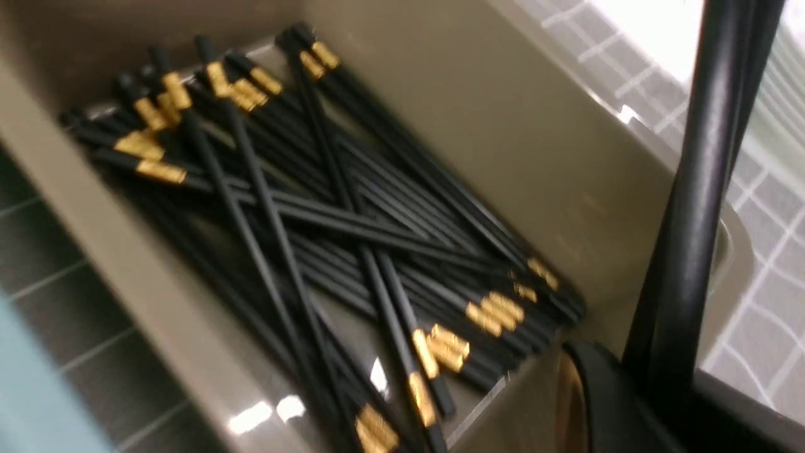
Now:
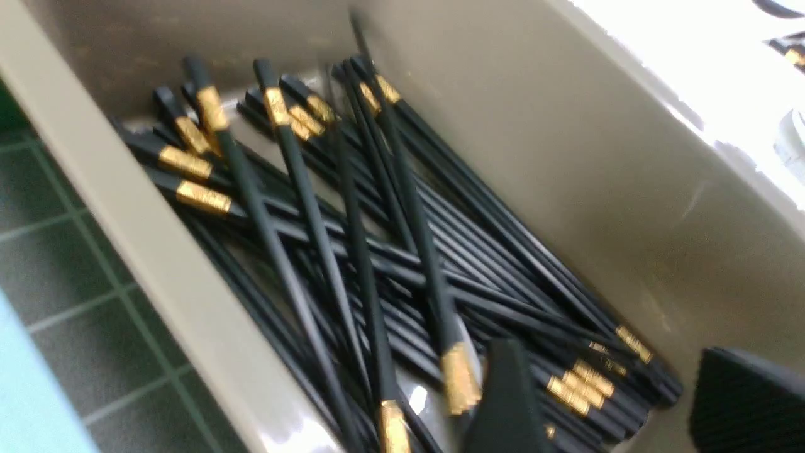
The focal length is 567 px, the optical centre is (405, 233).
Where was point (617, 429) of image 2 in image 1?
[525, 345]
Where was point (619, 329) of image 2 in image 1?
[530, 262]
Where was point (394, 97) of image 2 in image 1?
[332, 62]
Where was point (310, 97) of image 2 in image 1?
[255, 69]
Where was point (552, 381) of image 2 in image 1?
[469, 307]
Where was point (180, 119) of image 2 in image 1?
[139, 102]
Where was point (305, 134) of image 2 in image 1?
[250, 105]
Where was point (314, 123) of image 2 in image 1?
[258, 93]
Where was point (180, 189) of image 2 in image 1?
[137, 167]
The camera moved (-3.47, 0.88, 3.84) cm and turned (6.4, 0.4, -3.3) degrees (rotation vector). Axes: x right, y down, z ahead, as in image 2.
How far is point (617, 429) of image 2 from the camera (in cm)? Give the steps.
Same point in image 1: (525, 345)
Lens distortion: small
With the camera's turn undone = (525, 345) rotated by (-6.4, -0.4, 3.3) degrees = (516, 419)
Parallax in x = 516 - 617 = -101 px
Pixels from centre = 516 - 405 = 111 px
Depth = (focal length × move right - pixels from centre × move ahead) / parallax = (567 × (-3.47) - 111 × 3.84) / (-101) = (-1967.49 - 426.24) / (-101) = -2393.73 / (-101) = 23.7 cm
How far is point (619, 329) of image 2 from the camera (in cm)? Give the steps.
Same point in image 1: (530, 262)
Lens distortion: small
With the camera's turn undone = (530, 262) rotated by (-6.4, -0.4, 3.3) degrees = (524, 333)
Parallax in x = 524 - 619 = -95 px
Pixels from centre = 524 - 405 = 119 px
Depth = (focal length × move right - pixels from centre × move ahead) / parallax = (567 × (-3.47) - 119 × 3.84) / (-95) = (-1967.49 - 456.96) / (-95) = -2424.45 / (-95) = 25.5 cm
